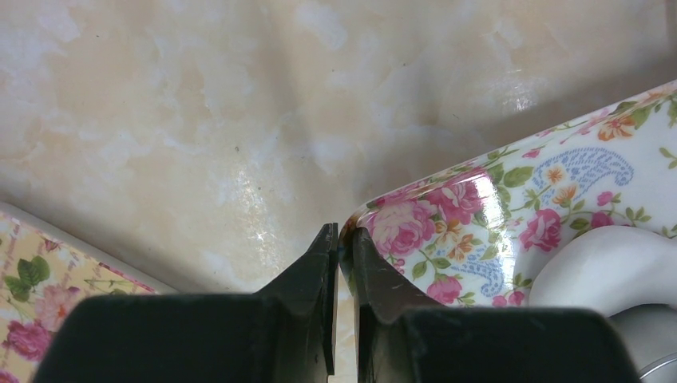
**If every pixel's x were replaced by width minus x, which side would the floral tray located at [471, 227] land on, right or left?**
left

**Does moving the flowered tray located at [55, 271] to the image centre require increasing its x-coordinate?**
yes

